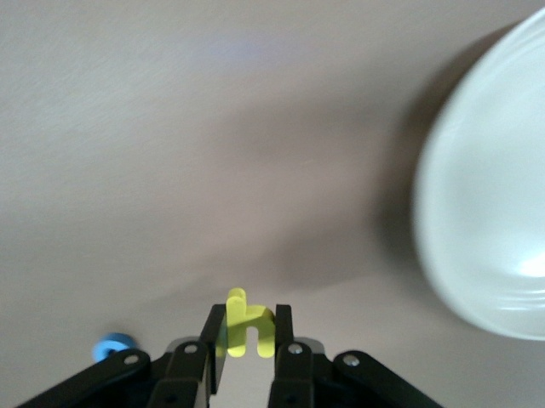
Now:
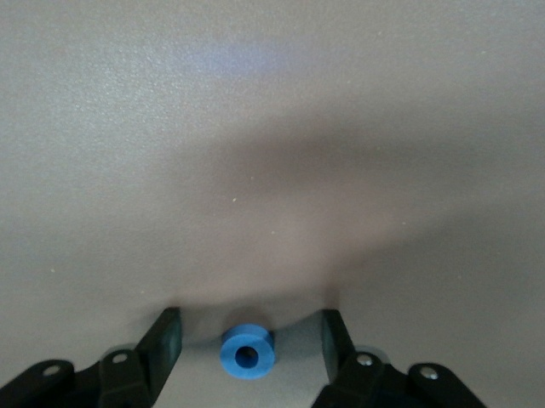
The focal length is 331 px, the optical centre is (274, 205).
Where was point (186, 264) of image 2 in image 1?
[64, 299]
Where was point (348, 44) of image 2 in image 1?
[141, 153]
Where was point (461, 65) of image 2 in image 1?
[220, 161]
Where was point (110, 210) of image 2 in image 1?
[3, 268]
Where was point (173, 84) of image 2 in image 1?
[29, 185]
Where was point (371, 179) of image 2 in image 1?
[176, 236]
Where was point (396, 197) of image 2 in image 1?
[196, 246]
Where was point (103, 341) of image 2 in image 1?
[16, 354]
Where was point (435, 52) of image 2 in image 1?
[200, 153]
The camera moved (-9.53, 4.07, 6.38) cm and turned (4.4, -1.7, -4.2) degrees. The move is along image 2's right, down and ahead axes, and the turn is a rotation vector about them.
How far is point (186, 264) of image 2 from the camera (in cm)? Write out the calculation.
In image 1: (64, 299)
Lens distortion: small
With the camera's turn undone = (64, 299) rotated by (-4.4, 1.7, 4.2) degrees = (66, 310)
Shift in x = 66 - 186 = -120 px
Pixels from centre = 66 - 274 = -208 px
Depth = (focal length × move right - pixels from centre × move ahead) / shift = (331 × (-9.53) - (-208) × 6.38) / (-120) = (-3154.43 - (-1327.04)) / (-120) = -1827.39 / (-120) = 15.2 cm
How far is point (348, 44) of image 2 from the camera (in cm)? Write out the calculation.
In image 1: (141, 153)
Lens distortion: small
With the camera's turn undone = (141, 153) rotated by (-4.4, 1.7, 4.2) degrees = (157, 170)
Shift in x = 157 - 348 = -191 px
Pixels from centre = 157 - 274 = -117 px
Depth = (focal length × move right - pixels from centre × move ahead) / shift = (331 × (-9.53) - (-117) × 6.38) / (-191) = (-3154.43 - (-746.46)) / (-191) = -2407.97 / (-191) = 12.6 cm
